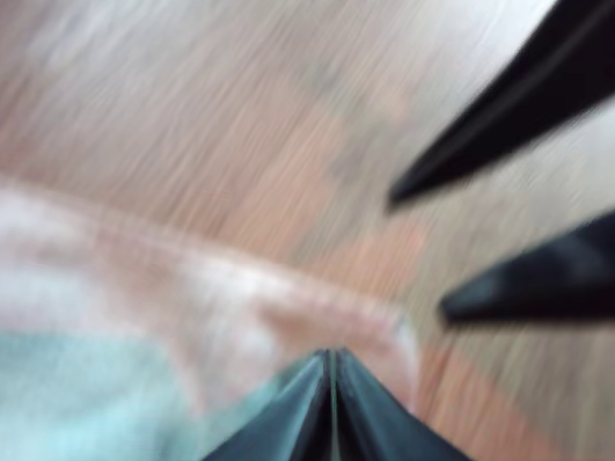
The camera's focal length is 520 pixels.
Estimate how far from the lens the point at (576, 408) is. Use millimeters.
163 millimeters.

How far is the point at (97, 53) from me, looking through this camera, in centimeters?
19.0 centimeters.

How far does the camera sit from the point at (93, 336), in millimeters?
129 millimeters.

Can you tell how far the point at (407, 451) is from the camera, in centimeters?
8.1 centimeters.

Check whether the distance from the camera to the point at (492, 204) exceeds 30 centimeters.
No.

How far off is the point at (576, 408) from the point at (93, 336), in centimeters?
14.4 centimeters.

